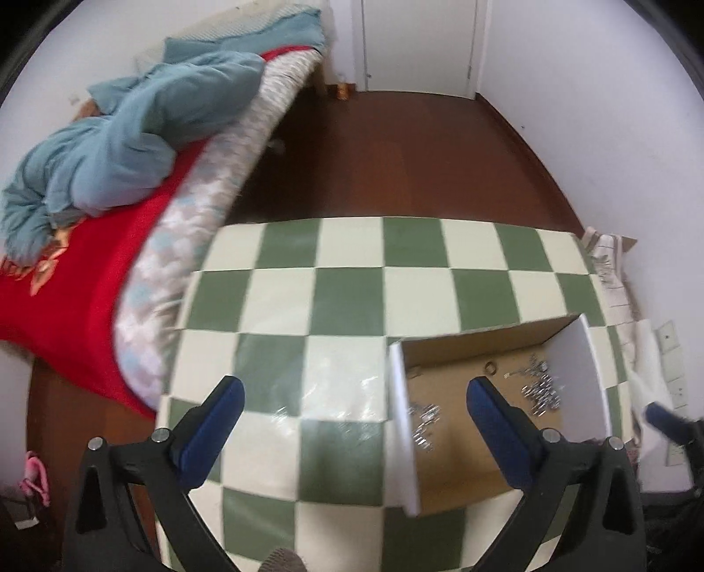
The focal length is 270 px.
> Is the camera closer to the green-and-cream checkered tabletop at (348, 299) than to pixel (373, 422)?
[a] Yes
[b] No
b
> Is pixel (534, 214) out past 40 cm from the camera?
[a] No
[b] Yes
b
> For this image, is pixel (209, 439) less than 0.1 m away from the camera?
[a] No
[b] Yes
b
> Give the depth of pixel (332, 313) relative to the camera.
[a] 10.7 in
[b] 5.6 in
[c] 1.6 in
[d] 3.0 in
a
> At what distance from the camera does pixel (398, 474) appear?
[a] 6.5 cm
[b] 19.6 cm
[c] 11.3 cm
b
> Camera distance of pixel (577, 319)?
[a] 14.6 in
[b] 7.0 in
b
